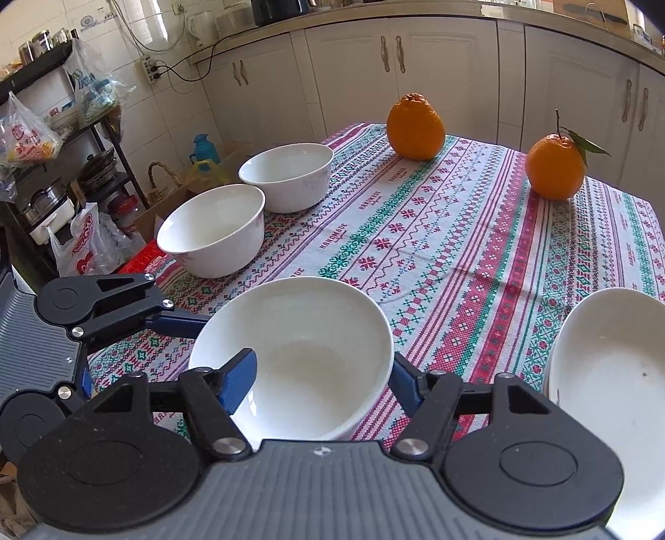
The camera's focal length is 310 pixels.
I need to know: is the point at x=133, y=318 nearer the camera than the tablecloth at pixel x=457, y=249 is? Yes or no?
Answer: yes
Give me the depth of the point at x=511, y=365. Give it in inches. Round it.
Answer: 7 in
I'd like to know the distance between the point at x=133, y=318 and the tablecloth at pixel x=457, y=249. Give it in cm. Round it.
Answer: 26 cm
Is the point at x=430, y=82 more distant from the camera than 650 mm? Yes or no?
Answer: yes
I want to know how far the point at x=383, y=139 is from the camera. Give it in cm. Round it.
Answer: 45 cm
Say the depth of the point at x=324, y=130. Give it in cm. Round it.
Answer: 127 cm
